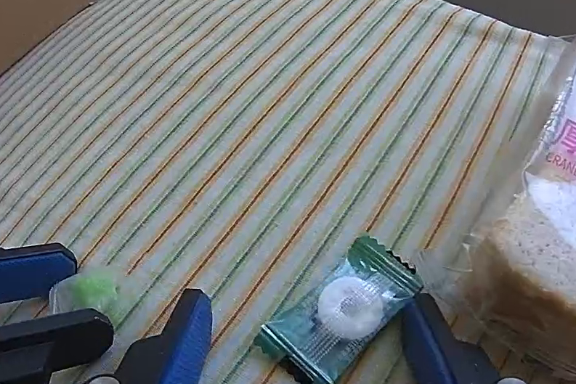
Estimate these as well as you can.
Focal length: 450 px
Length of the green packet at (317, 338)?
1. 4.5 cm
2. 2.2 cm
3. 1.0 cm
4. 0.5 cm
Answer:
1. 4.5 cm
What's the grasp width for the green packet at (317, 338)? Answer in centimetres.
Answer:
2.2 cm
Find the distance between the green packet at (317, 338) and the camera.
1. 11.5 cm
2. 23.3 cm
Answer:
1. 11.5 cm
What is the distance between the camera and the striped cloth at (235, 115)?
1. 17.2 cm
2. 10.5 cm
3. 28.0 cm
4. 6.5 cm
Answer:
1. 17.2 cm
